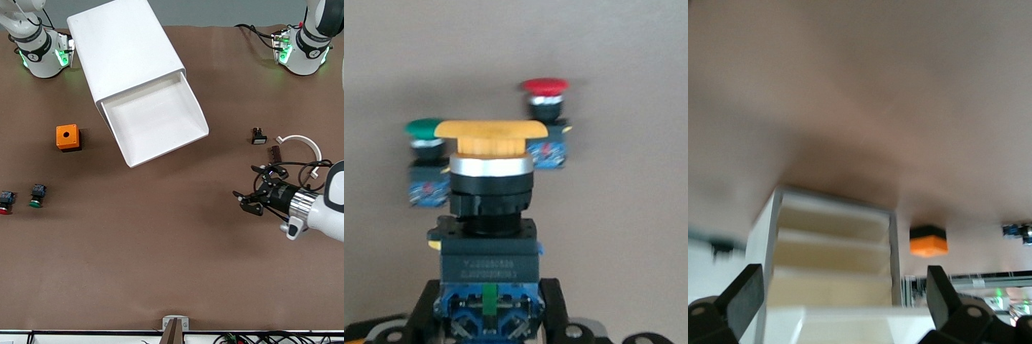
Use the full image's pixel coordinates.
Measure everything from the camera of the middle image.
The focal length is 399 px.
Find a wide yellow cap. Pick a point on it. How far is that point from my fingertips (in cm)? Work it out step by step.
Where the fingertips would meet: at (492, 299), depth ≈ 16.4 cm
Wide yellow cap: at (491, 137), depth ≈ 13.9 cm
Forward = object depth − fingertip depth = 13.9 − 16.4 = -2.5 cm
Right of the fingertips ≈ 0.1 cm
Down from the fingertips ≈ -6.6 cm
Straight-line distance = √(forward² + right² + down²) = √((-2.5)² + 0.1² + (-6.6)²) = 7.1 cm
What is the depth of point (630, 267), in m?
0.42
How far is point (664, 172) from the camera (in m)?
0.39
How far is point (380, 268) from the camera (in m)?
0.42
